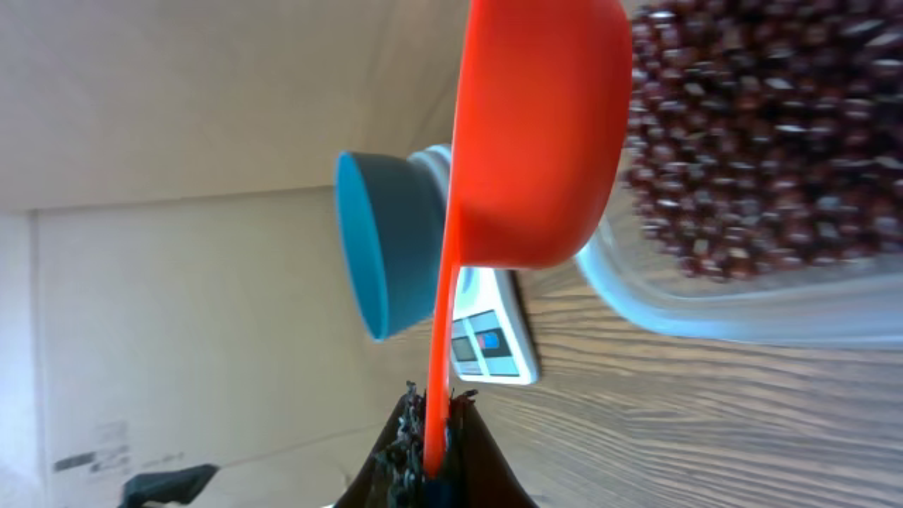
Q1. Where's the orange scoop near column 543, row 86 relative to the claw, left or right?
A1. right

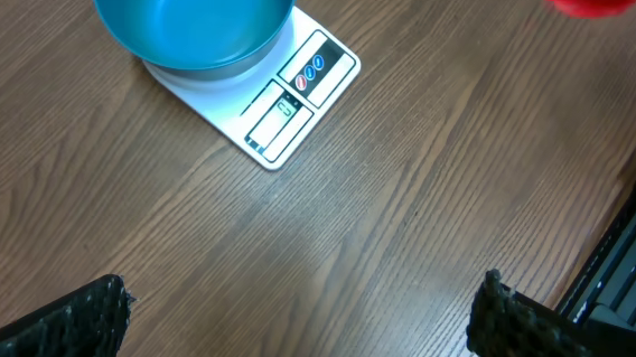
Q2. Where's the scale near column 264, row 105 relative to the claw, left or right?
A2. left

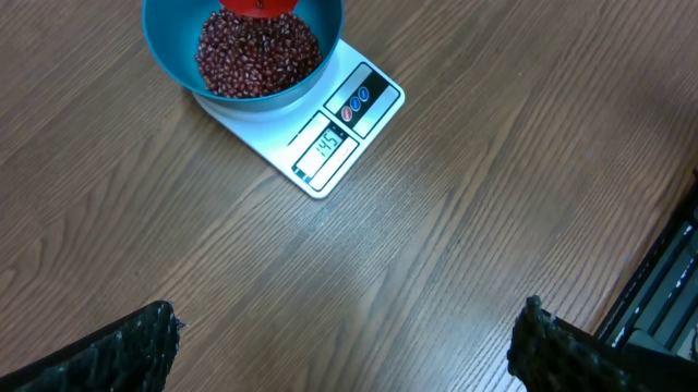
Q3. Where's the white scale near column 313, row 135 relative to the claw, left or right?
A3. left

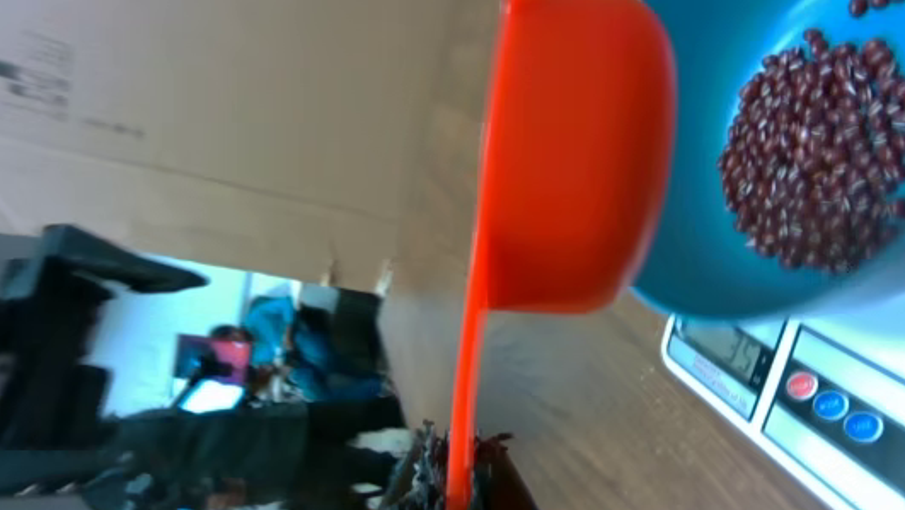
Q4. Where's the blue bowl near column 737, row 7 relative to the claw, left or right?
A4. right

